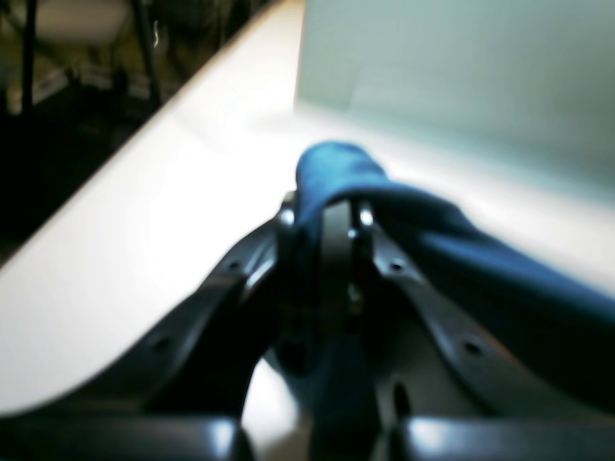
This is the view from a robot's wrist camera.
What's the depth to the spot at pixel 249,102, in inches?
About 27.4 inches from the camera.

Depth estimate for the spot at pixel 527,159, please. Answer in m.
0.646 metres.

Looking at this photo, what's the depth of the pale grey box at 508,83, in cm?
Around 58.0 centimetres.

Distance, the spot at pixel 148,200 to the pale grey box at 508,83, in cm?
60.2 centimetres or so.

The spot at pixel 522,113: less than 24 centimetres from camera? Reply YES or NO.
NO.

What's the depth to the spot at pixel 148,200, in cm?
Around 48.5 centimetres.

